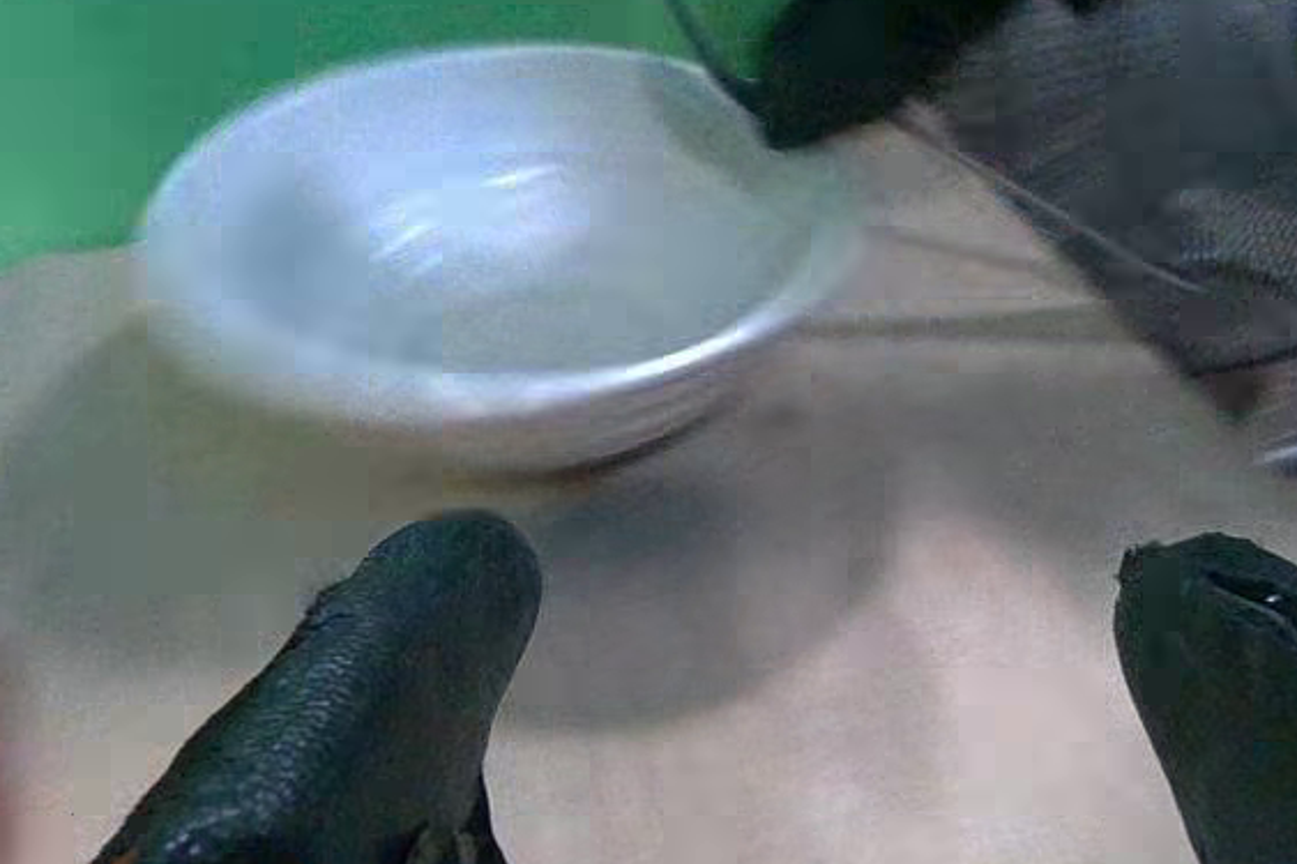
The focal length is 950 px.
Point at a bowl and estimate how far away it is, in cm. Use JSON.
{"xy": [489, 254], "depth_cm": 27.8}
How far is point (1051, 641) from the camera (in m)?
0.206
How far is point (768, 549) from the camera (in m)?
0.224
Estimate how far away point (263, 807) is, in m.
0.057
